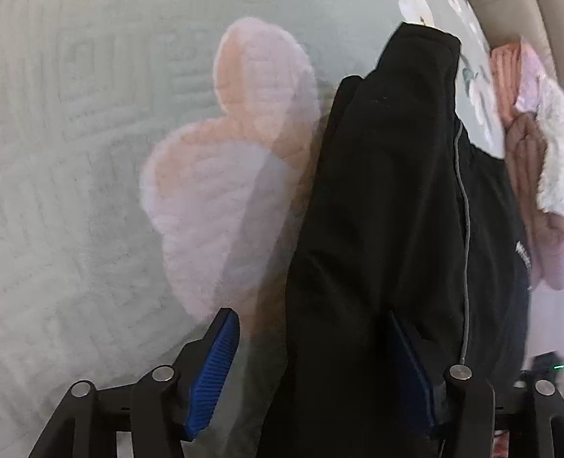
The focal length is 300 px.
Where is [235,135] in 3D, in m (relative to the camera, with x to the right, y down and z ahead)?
(-0.023, -0.045, 0.138)

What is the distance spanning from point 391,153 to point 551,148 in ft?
3.35

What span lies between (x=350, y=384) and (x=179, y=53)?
16.2 cm

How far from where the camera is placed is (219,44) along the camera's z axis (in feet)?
0.43

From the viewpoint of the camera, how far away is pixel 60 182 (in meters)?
0.09

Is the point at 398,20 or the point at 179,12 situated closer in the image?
the point at 179,12

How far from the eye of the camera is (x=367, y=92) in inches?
5.72

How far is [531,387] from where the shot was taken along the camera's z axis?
54mm

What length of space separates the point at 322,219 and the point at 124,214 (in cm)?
8.3

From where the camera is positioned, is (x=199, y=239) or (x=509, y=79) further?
(x=509, y=79)

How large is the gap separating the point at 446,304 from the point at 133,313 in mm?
130

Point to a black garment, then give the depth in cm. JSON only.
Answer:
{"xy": [385, 214], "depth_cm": 12.2}

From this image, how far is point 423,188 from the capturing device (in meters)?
0.12

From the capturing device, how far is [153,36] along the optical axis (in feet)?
0.36

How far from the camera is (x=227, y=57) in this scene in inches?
5.30

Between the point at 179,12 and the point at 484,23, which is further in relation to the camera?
the point at 484,23

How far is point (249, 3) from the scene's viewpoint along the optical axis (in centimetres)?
14.3

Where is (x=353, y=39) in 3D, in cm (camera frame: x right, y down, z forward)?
(5.5, -15.7, 20.6)
